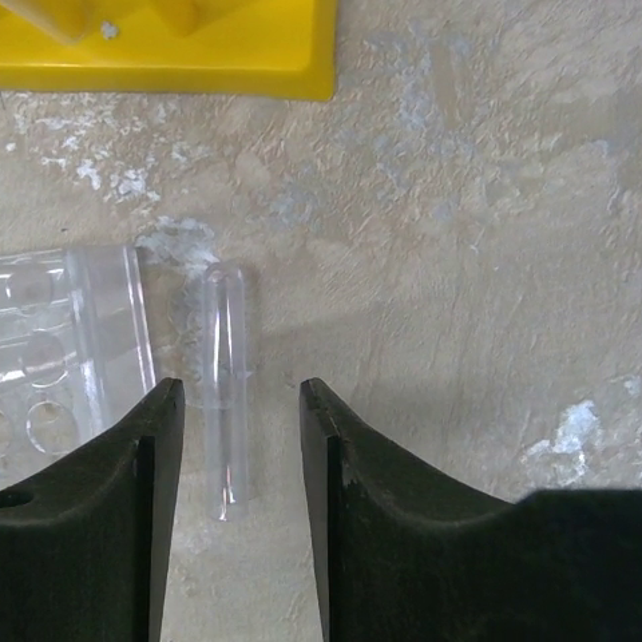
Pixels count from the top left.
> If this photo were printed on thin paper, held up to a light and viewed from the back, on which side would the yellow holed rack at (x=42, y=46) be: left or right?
right
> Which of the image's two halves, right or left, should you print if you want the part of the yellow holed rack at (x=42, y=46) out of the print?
right
